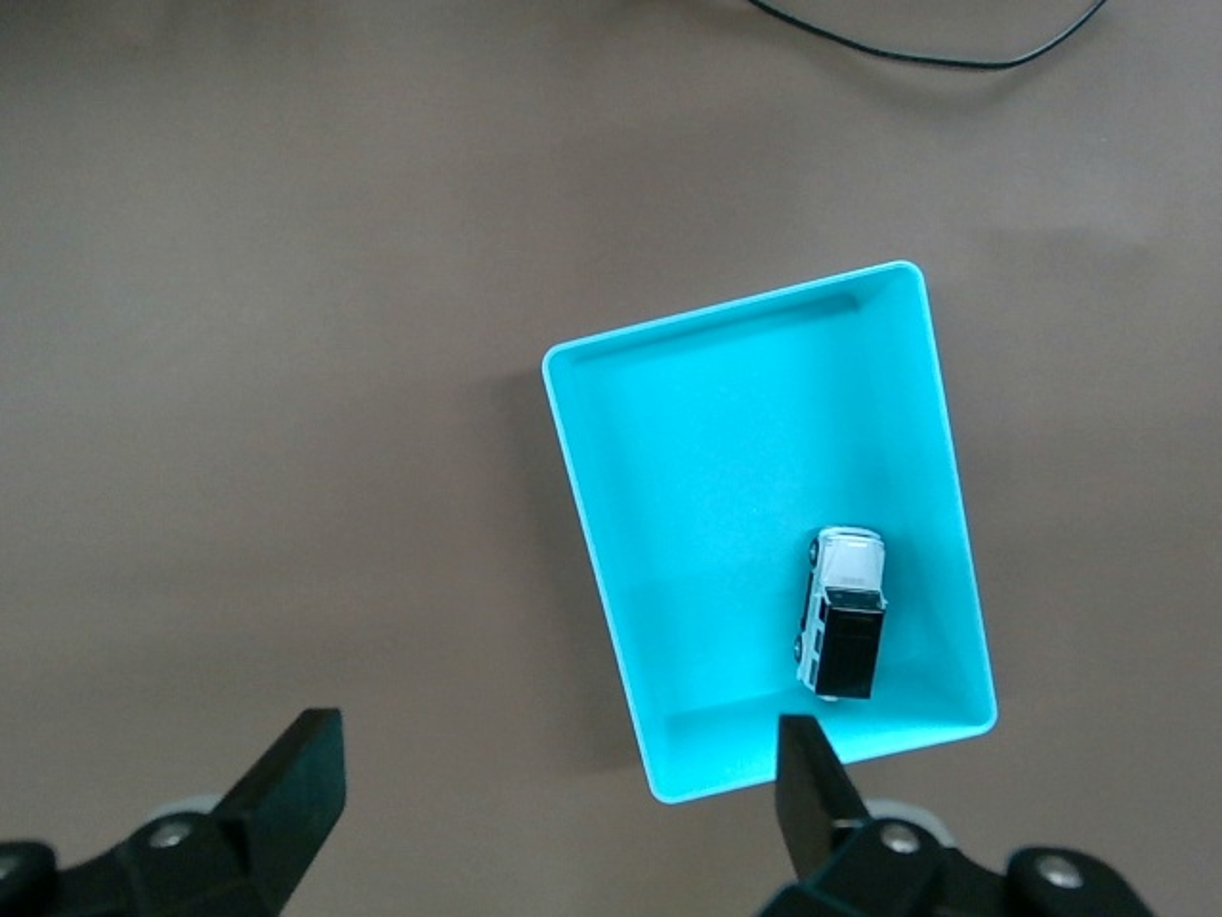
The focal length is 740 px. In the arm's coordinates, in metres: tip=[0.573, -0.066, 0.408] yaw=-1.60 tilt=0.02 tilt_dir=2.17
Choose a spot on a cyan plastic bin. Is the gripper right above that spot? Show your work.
Cyan plastic bin: at (736, 428)
Where the gripper would land: (605, 470)
Offset right in the image ≈ 0.100 m
Offset up in the image ≈ 0.031 m
Image right, in the arm's axes = (cos(yaw), sin(yaw)) = (cos(-1.60), sin(-1.60)) = (-0.029, -1.000)
Image up, in the arm's axes = (-sin(yaw), cos(yaw)) = (1.000, -0.029)
Move = offset right × image right + offset up × image up = 0.100 × (-0.029, -1.000) + 0.031 × (1.000, -0.029) = (0.028, -0.101) m
New position = tip + move = (0.573, -0.066) + (0.028, -0.101) = (0.601, -0.167) m
Length of the move = √(0.028² + (-0.101)²) = 0.105 m
Lined up (within 0.02 m)? 0.105 ≥ 0.02, so no
